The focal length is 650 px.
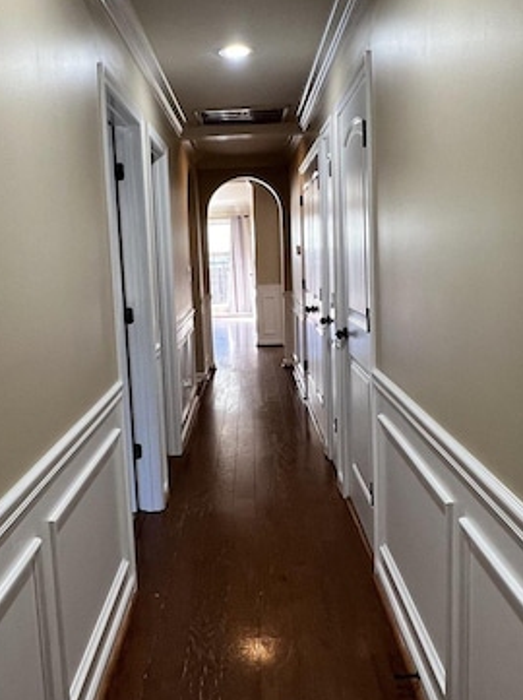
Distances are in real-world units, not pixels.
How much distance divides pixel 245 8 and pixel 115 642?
264 cm

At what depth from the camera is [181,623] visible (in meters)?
2.39

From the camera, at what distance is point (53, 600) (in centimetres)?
156

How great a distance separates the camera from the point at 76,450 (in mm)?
1822

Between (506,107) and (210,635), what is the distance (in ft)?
6.33

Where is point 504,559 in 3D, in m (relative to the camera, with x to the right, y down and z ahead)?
(0.47, 0.41, 1.32)

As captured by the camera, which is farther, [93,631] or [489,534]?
[93,631]

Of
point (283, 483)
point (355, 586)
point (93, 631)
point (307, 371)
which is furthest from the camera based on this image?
point (307, 371)

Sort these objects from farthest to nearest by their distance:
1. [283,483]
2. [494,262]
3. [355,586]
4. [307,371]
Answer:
[307,371]
[283,483]
[355,586]
[494,262]

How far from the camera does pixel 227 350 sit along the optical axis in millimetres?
9049

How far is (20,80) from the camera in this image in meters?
1.50

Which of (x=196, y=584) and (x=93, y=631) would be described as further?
(x=196, y=584)

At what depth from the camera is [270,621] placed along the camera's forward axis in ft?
7.86

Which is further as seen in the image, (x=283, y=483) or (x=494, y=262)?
(x=283, y=483)

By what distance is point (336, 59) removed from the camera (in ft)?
11.0

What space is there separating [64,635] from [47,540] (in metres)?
0.29

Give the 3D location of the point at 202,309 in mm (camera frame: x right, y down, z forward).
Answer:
(-649, -421, 6716)

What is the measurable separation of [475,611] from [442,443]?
0.39m

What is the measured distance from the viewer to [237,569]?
280 cm

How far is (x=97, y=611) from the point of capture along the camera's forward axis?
6.67 feet

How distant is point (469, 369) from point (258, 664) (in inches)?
50.2

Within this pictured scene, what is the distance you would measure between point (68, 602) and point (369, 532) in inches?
61.8

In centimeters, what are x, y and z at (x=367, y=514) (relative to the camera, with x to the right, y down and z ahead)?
(46, 74, 296)
